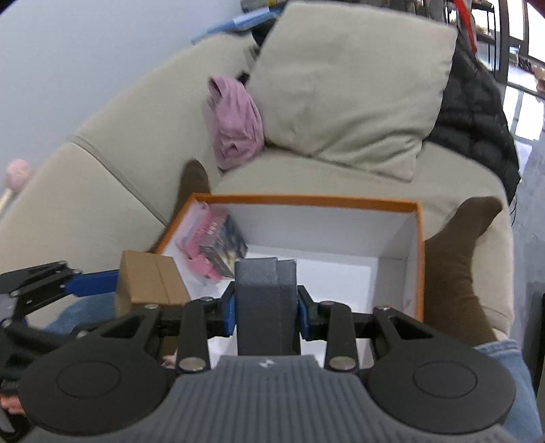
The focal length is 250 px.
please estimate depth for the spot at pixel column 143, row 204 Answer: 476mm
how far behind the dark grey box @ column 266, row 303, depth-wise, is the orange box @ column 307, row 201? Answer: 169mm
the spot at pixel column 109, row 194 further than 700mm from cam Answer: No
Does the spot at pixel column 270, row 207 appear deeper in the image than the spot at pixel column 135, row 124? Answer: No
